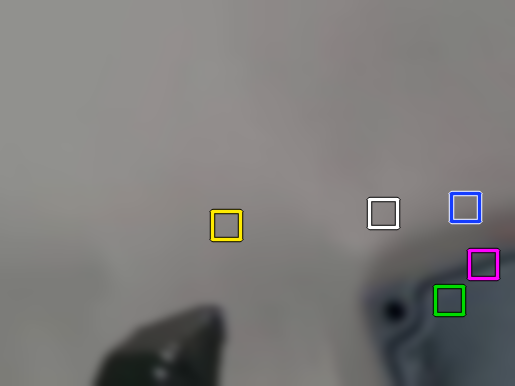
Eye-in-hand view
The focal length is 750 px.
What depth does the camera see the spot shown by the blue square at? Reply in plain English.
Along the camera's viewing axis, the spot shown by the blue square is 0.144 metres out.
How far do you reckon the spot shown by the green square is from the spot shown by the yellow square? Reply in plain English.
A string stretched from the spot shown by the green square to the spot shown by the yellow square would measure 0.044 metres.
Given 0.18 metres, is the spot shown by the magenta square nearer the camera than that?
Yes.
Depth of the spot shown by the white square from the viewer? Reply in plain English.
In this image, the depth of the spot shown by the white square is roughly 0.144 metres.
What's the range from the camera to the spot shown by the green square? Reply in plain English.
The spot shown by the green square lies at roughly 0.134 metres from the camera.
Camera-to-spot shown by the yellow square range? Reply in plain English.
The depth of the spot shown by the yellow square is 0.144 metres.
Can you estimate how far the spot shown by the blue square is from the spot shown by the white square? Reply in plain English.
From the spot shown by the white square to the spot shown by the blue square it is 0.016 metres.
